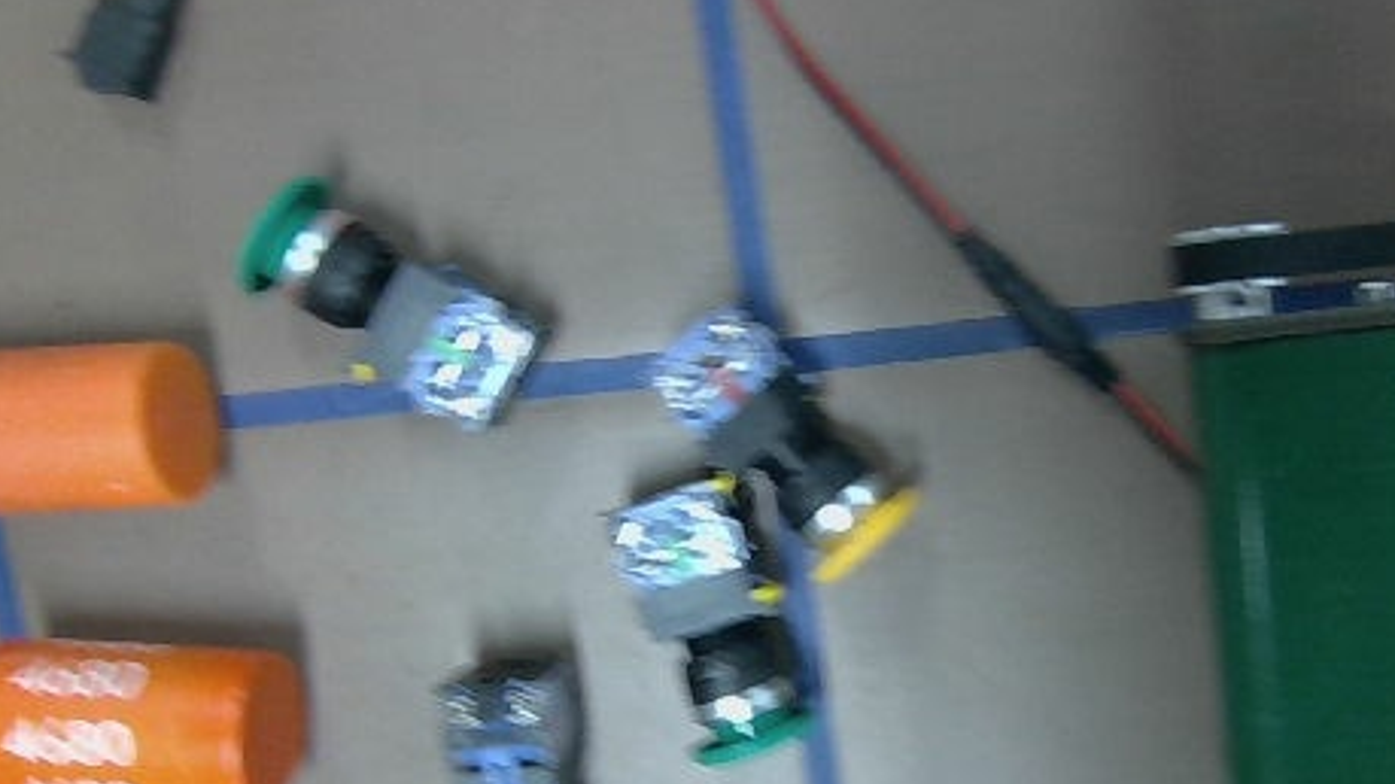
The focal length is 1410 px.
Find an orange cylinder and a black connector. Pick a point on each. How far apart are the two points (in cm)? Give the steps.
Orange cylinder: at (104, 426), depth: about 36.3 cm
Black connector: at (126, 47), depth: about 37.0 cm
Gap in the image plane: about 10.1 cm
Depth gap = 37.0 - 36.3 = 0.7 cm
Total distance = sqrt(gap in the image plane^2 + depth gap^2) = sqrt(10.1^2 + 0.7^2) = 10.1 cm
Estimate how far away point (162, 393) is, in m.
0.368
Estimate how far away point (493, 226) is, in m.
0.371
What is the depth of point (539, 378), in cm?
37.8
